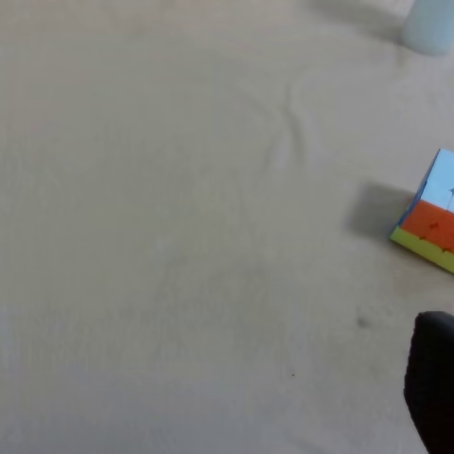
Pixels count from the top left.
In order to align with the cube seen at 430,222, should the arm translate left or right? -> Pretty sure it's right.
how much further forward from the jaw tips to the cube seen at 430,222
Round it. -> 0.27 metres along the approach axis.
